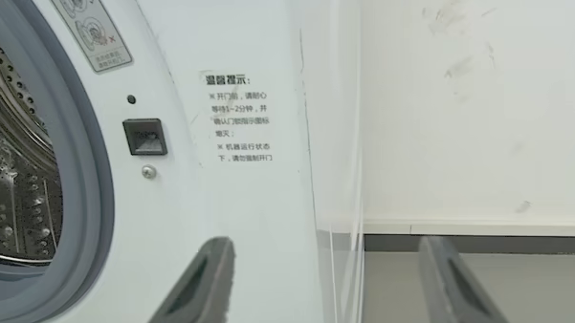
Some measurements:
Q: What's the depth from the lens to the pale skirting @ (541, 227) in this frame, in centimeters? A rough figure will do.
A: approximately 85 centimeters
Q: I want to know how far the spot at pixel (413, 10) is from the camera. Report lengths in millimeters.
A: approximately 769 millimeters
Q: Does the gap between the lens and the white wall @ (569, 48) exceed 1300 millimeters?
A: no
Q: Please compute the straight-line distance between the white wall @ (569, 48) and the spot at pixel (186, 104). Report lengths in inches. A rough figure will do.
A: approximately 28 inches
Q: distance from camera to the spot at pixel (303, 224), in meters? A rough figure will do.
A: approximately 0.27 meters
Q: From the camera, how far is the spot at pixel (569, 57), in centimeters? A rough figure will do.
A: approximately 74 centimeters
